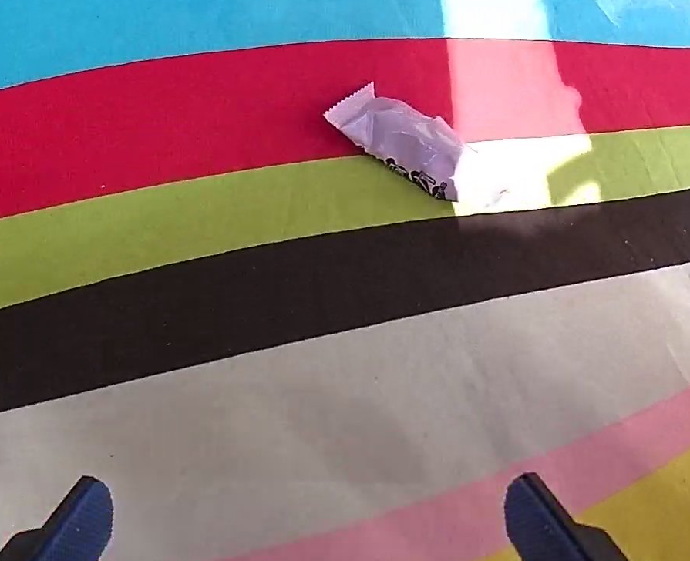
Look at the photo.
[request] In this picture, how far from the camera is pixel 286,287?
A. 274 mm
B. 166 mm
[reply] B
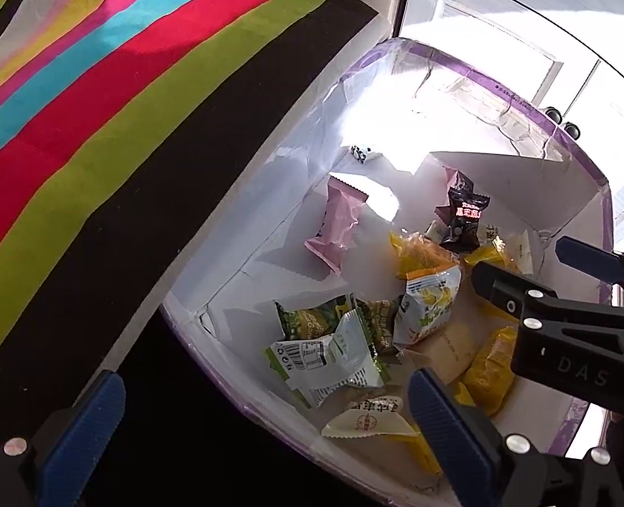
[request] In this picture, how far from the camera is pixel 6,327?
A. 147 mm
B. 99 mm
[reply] B
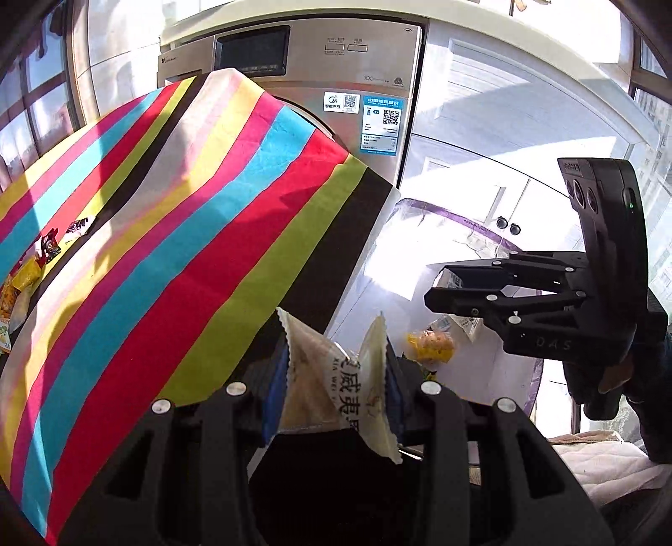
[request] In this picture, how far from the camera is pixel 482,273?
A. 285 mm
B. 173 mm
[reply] B
